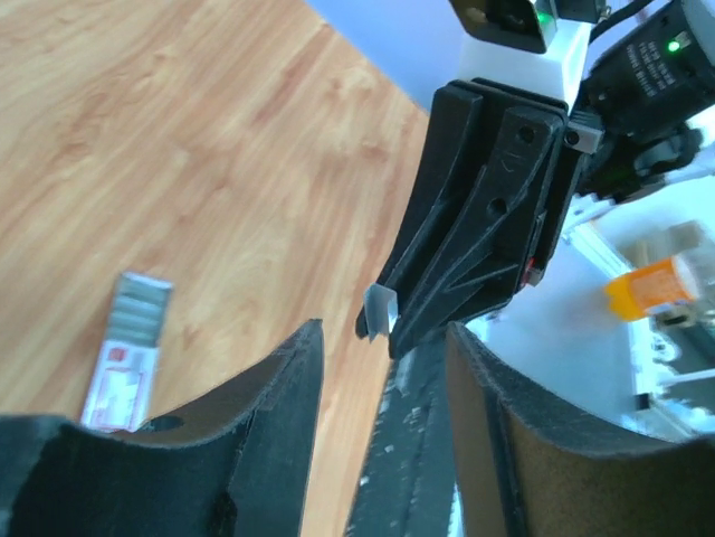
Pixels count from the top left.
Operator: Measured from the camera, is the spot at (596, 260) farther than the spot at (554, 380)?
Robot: Yes
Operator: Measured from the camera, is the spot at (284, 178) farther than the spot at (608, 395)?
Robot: No
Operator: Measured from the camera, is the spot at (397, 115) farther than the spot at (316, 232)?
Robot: Yes
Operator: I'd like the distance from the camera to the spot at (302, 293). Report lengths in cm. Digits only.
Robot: 50.1
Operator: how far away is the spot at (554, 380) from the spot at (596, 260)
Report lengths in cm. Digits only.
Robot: 34.2
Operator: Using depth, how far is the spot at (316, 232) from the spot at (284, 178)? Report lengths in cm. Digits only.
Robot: 6.9
